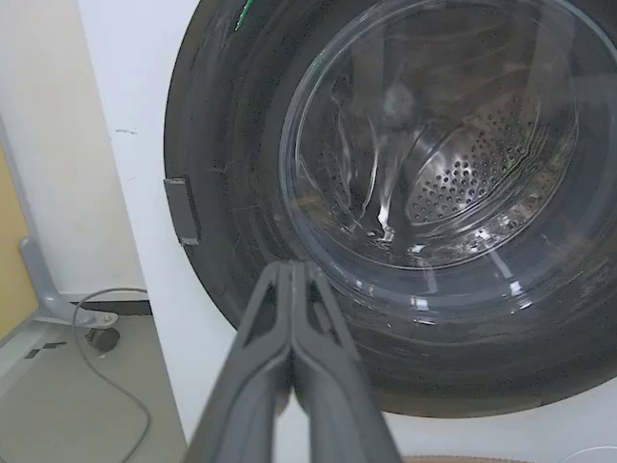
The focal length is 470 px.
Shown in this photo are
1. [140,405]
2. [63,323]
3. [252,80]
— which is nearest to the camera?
[252,80]

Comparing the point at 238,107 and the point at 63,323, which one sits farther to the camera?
the point at 63,323

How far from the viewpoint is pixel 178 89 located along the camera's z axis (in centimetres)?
37.4

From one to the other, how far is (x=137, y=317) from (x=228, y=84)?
0.899 m

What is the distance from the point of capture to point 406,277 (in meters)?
0.495

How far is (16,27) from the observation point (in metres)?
0.896

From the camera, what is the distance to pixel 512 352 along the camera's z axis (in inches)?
17.66

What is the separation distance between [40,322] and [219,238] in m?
0.885

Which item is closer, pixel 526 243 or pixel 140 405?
pixel 526 243

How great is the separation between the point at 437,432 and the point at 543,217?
0.872 ft

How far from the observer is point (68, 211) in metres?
1.046

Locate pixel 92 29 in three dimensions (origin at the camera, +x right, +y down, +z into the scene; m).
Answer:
(-0.180, -0.168, 0.385)

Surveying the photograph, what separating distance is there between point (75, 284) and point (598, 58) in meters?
1.129

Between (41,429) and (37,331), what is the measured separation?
12.70 inches

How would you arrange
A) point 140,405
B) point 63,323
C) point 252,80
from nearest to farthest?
point 252,80, point 140,405, point 63,323

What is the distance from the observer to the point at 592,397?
19.38 inches

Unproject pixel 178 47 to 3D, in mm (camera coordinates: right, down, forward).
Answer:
(-109, -152, 388)

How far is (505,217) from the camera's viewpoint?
0.471 meters

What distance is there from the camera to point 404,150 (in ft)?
1.492

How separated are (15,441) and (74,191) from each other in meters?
0.515

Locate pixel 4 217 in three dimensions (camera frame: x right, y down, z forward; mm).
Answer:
(-651, -30, 975)

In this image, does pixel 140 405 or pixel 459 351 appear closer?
pixel 459 351

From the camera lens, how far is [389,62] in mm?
408
